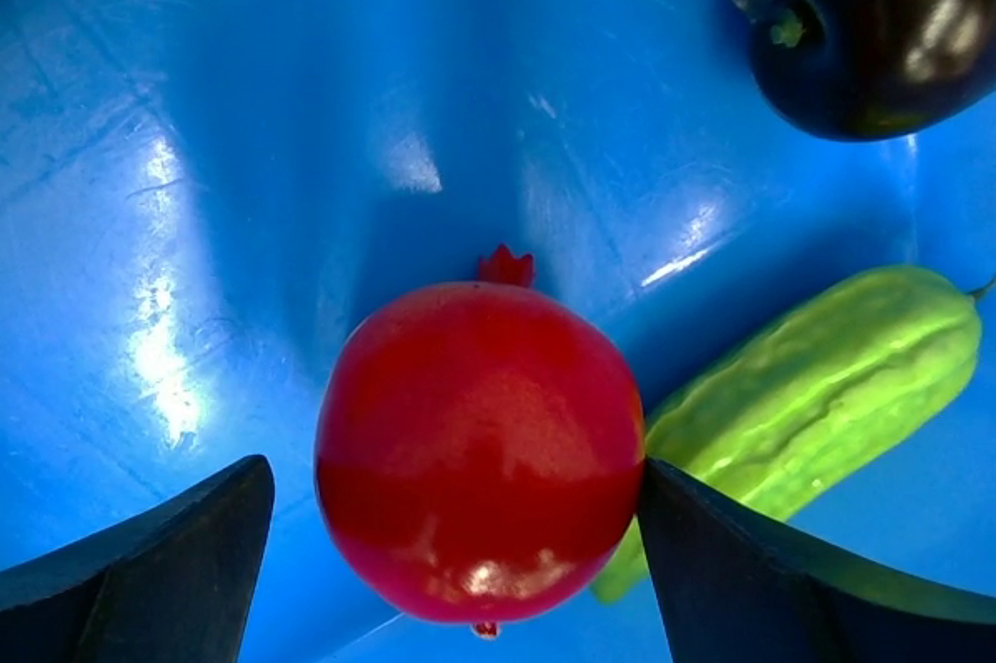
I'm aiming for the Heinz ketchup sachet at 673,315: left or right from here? not found
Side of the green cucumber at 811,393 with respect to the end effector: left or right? right
